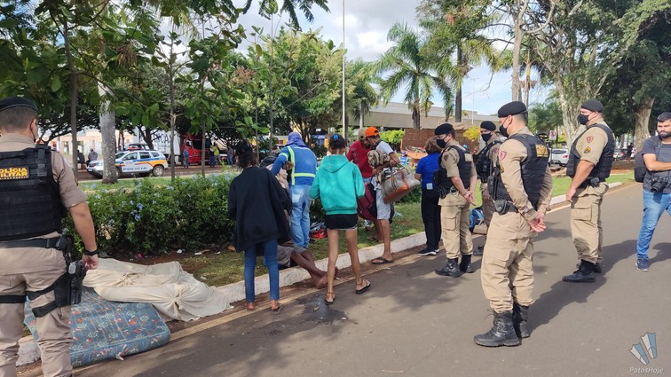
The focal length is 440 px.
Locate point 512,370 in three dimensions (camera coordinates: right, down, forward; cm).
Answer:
(128, 131, 315)

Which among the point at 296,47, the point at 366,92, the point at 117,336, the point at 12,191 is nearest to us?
the point at 12,191

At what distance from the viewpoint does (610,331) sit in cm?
372

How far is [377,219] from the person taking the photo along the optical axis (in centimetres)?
641

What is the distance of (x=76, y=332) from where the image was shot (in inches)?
135

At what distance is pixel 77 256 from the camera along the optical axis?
4938mm

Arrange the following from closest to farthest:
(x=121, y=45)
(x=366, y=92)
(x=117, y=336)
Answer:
(x=117, y=336), (x=121, y=45), (x=366, y=92)

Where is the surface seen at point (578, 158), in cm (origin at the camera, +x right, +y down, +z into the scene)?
(286, -36, 515)

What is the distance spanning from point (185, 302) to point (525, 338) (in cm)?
307

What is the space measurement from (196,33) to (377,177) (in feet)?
11.2

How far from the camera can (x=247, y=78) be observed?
6.07 m

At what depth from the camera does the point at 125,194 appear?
5.60m

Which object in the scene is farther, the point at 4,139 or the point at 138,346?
the point at 138,346

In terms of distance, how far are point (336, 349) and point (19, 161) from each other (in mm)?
2576

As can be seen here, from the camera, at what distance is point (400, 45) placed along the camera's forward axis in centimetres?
3122

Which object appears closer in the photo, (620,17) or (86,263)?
(86,263)

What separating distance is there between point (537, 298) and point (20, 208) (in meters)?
4.58

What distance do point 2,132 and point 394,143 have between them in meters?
39.6

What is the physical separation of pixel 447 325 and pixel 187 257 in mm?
3593

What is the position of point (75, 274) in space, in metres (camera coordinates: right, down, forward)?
(-1.62, 0.54, 2.72)

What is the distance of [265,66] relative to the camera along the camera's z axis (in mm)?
7094

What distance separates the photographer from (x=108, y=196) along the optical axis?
545 centimetres

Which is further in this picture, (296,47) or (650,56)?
(650,56)
